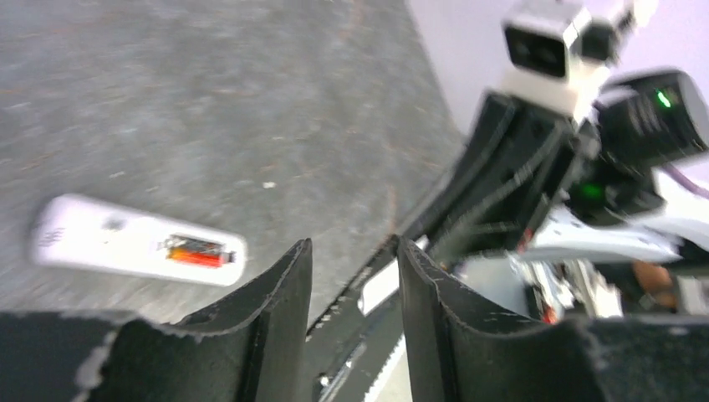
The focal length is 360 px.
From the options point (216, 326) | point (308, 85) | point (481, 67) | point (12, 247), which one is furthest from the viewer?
point (481, 67)

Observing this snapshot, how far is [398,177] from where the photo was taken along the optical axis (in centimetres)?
55.1

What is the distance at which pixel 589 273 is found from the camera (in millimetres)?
1276

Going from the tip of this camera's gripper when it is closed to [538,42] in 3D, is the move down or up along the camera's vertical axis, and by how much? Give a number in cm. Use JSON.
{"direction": "up", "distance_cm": 11.3}

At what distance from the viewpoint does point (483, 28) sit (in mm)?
671

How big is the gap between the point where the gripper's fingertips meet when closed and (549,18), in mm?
172

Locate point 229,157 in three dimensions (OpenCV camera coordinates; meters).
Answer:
(-0.126, -0.042, 0.346)

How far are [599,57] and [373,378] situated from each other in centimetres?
39.6

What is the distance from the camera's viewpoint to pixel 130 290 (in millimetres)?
267

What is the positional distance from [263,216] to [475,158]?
0.716ft

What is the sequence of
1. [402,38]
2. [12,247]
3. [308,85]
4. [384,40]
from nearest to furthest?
[12,247]
[308,85]
[384,40]
[402,38]

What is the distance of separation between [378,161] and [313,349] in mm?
267

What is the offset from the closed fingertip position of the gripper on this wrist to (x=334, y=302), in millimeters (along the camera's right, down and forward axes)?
(-27, 98, 267)

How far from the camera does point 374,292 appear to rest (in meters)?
0.214

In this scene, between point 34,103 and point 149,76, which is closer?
point 34,103

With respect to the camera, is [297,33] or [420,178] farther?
[420,178]

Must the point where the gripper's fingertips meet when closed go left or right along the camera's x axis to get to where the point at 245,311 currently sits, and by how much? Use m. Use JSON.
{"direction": "left", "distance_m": 0.023}

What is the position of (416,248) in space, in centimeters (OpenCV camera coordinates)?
(2.1, 1.7, 13.1)

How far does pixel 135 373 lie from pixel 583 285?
146.6 centimetres

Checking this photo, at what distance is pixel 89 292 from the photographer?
0.249 meters

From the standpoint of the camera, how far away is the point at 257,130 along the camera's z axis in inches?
14.77

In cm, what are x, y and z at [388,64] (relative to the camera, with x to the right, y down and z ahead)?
(4.6, -22.1, 58.0)

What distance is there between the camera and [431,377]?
0.082 meters

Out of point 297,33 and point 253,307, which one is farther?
point 297,33

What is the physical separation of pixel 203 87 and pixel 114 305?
20.1 cm

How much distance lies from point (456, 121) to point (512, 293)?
1.324 ft

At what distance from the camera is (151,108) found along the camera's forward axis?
300 mm
